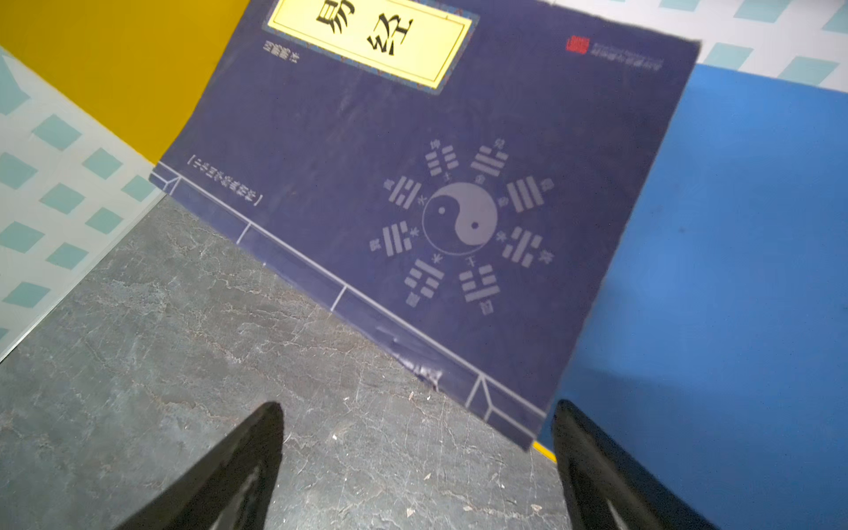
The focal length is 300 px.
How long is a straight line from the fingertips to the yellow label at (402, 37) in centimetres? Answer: 13.8 centimeters.
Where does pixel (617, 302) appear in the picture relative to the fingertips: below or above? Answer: Above.
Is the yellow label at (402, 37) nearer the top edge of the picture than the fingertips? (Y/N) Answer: Y.
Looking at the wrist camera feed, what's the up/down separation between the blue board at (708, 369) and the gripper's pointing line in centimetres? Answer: Up by 0.7 centimeters.
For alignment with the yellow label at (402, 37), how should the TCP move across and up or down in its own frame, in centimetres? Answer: Left by 0.4 centimeters; up by 10.7 centimeters.
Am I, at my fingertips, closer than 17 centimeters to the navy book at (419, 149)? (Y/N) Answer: Y.
